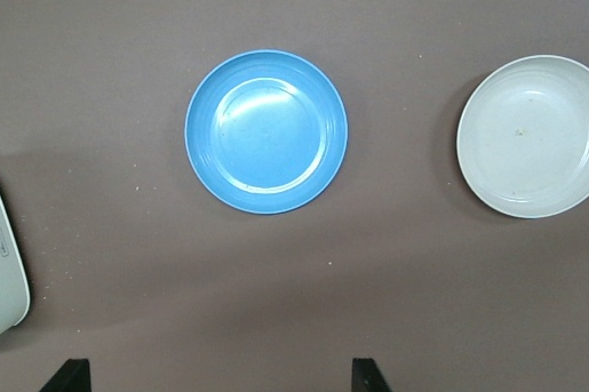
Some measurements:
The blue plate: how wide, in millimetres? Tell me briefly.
The blue plate is roughly 199 mm across.
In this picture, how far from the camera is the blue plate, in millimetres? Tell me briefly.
The blue plate sits 557 mm from the camera.
